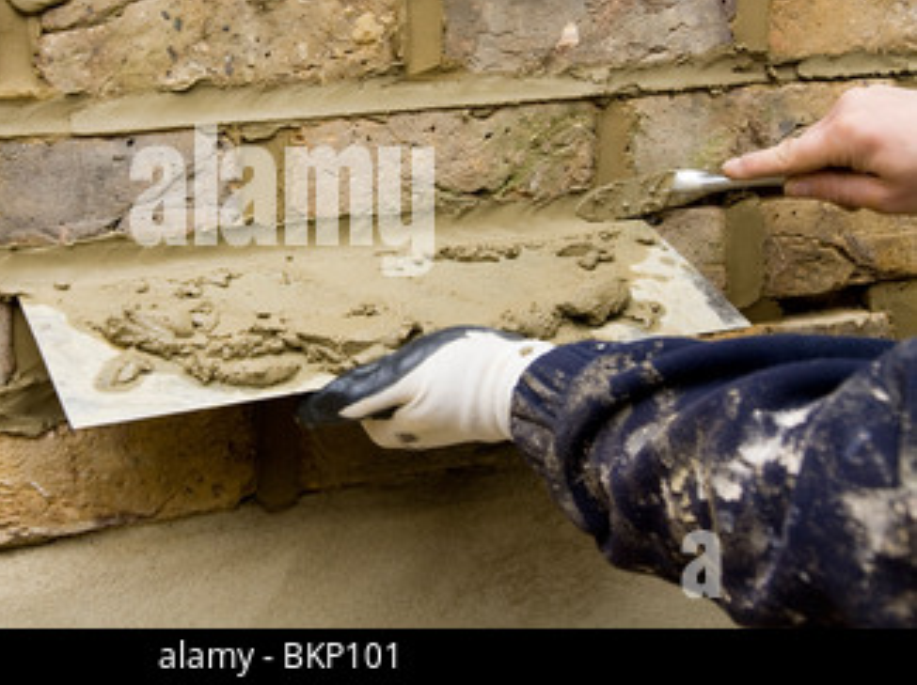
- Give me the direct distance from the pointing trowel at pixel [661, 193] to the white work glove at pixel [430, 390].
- Approx. 8.8 in
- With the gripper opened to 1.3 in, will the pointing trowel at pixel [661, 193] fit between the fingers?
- Yes
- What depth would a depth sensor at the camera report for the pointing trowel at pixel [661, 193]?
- Approx. 39.6 in
